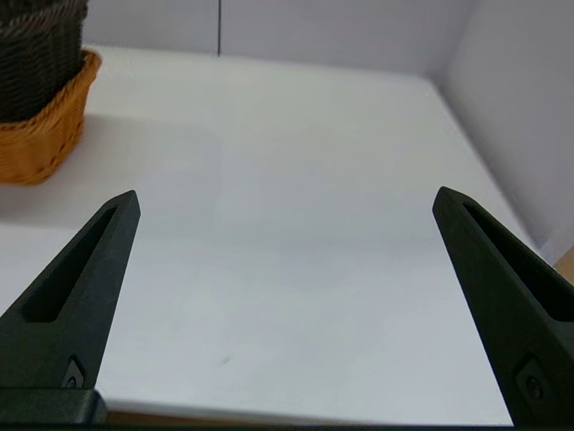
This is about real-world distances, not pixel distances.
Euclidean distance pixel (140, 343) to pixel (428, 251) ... 10.7 inches.
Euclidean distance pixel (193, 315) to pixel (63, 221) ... 6.6 inches.
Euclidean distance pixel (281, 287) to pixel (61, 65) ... 12.2 inches.
